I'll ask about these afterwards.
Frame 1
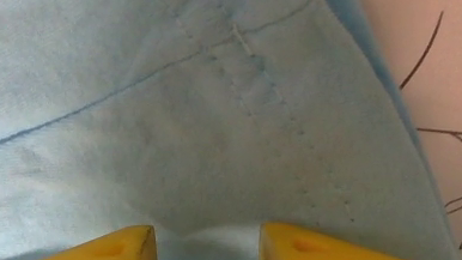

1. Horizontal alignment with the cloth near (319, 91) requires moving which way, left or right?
The answer is right.
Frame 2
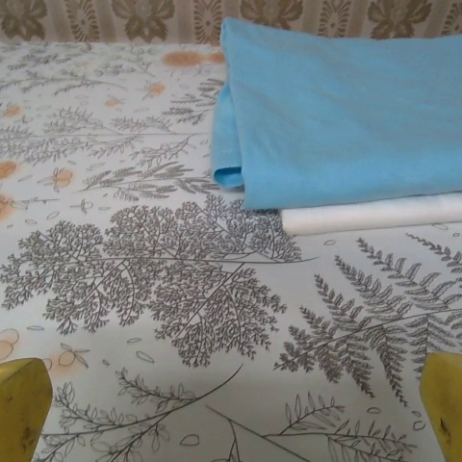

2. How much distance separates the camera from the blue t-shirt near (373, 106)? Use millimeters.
Around 234mm.
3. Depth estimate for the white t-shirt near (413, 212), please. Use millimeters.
I'd estimate 204mm.
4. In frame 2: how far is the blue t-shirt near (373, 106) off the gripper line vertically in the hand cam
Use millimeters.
43mm up in the wrist view.
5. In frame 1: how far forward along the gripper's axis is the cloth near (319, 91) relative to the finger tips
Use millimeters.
Around 6mm to go.
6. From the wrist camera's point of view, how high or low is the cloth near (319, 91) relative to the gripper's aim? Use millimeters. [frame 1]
A correction of 31mm up.
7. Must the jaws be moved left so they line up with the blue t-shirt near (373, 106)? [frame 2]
no
